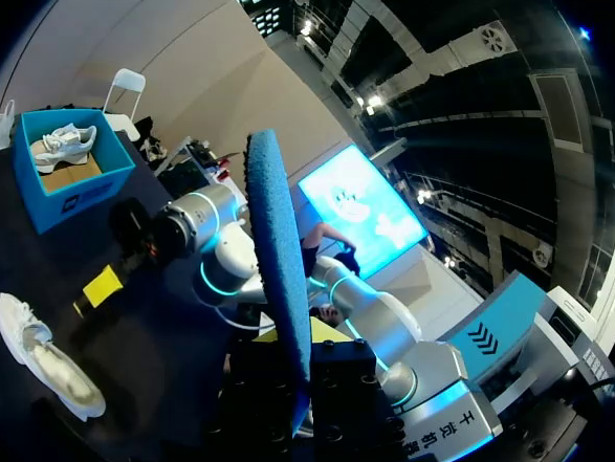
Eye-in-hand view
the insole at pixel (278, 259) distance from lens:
6 cm.
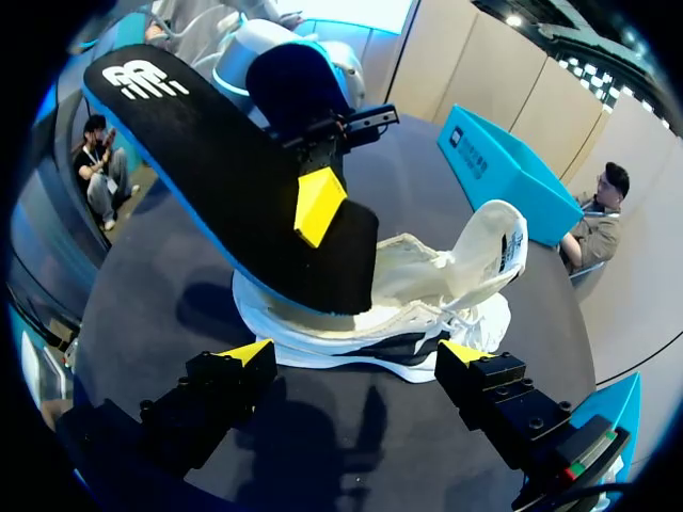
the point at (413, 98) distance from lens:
150 cm.
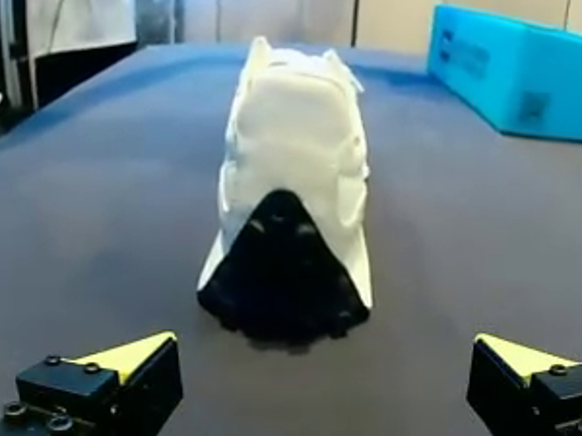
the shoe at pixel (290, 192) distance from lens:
16 cm.
